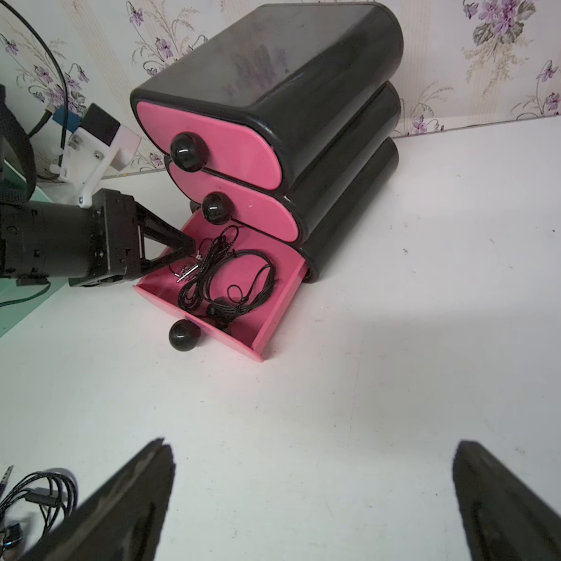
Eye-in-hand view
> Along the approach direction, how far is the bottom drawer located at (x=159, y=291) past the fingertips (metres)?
approximately 0.261 metres
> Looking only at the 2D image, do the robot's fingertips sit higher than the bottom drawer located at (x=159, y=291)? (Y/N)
N
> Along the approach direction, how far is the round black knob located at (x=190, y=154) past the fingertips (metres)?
approximately 0.210 metres
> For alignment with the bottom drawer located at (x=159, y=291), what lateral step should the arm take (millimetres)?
left: 176 millimetres
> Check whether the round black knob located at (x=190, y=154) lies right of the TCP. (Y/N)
N
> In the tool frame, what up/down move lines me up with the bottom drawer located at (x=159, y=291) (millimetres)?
down: 90 millimetres
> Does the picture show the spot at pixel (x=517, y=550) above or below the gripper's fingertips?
below
